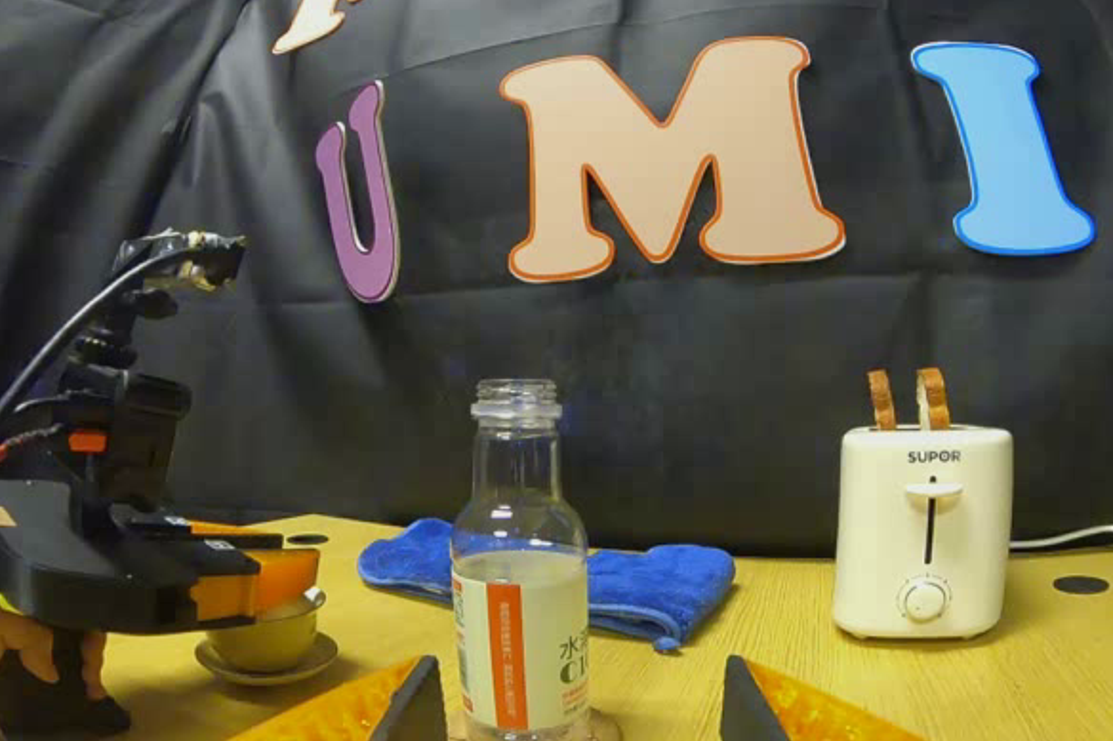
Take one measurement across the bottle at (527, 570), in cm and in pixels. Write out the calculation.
Physical span ~ 5.7 cm
Endpoints: (452, 570), (586, 570)
Span in the image = 586 - 452 = 134 px
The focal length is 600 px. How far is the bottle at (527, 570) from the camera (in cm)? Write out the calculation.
Distance = focal length * physical span / span in the image = 600 * 5.7 / 134 = 25.5 cm
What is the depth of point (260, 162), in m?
0.793
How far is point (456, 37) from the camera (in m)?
0.696
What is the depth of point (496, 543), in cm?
24.2
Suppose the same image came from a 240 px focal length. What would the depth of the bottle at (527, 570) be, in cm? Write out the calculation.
Distance = focal length * physical span / span in the image = 240 * 5.7 / 134 = 10.2 cm
